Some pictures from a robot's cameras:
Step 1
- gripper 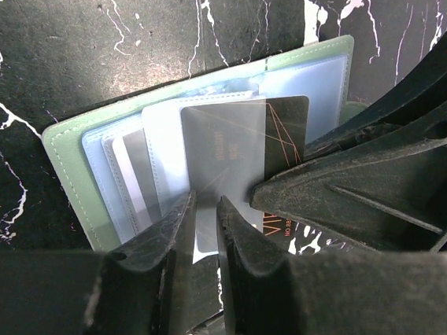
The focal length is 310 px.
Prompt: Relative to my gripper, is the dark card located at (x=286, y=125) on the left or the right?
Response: I'd say right.

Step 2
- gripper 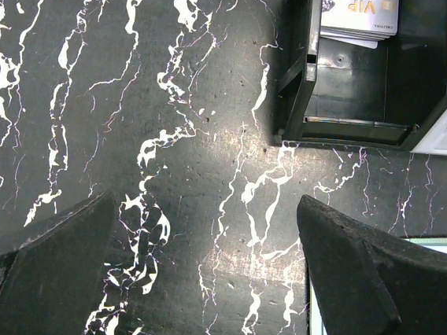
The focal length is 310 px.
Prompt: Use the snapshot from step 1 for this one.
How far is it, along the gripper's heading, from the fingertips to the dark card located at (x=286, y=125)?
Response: Close to 17 mm.

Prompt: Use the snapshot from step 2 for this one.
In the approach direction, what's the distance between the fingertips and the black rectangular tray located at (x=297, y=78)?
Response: 132 mm in the pointing direction.

